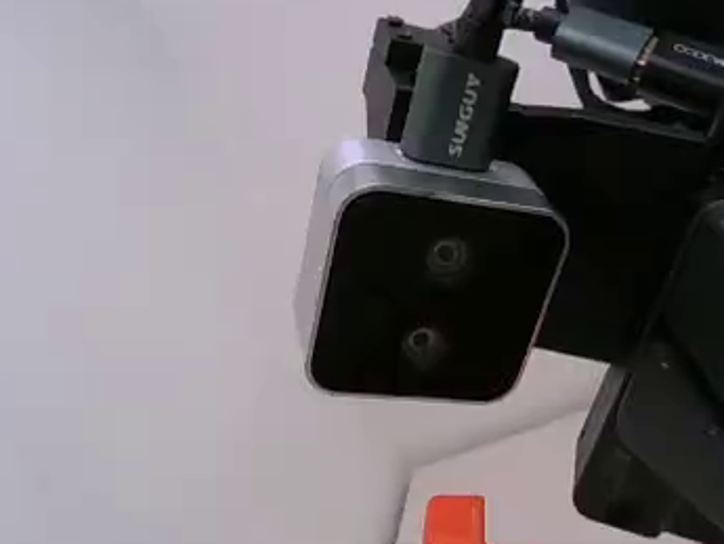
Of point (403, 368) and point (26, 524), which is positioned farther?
point (26, 524)

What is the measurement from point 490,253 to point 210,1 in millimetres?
840

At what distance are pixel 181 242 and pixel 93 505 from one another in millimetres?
318

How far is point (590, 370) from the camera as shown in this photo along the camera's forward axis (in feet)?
3.153

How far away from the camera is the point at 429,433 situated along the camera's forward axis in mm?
1038

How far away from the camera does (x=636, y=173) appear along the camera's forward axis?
0.150 meters

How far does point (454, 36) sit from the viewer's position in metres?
0.139

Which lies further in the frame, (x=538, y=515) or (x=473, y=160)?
(x=538, y=515)

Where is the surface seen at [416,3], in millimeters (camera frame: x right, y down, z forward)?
(59, -273, 863)

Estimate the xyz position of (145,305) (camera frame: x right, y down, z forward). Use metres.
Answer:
(-0.184, 0.031, 0.738)

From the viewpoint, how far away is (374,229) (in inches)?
5.38

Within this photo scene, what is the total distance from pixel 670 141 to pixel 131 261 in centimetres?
65.5

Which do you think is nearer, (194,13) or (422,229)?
(422,229)

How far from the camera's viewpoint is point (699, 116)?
166 mm

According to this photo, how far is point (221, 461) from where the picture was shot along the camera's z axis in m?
0.728

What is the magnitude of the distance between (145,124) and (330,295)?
2.573ft

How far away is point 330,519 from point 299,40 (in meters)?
0.503

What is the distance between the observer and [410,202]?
13.5 centimetres

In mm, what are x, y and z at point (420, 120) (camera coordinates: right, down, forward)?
(10, -25, 139)

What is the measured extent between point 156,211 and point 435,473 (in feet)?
1.532

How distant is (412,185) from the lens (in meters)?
0.135

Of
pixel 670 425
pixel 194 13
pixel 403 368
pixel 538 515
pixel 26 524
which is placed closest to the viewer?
pixel 670 425

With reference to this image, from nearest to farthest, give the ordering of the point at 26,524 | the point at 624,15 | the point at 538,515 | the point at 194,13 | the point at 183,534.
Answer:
1. the point at 624,15
2. the point at 26,524
3. the point at 183,534
4. the point at 538,515
5. the point at 194,13
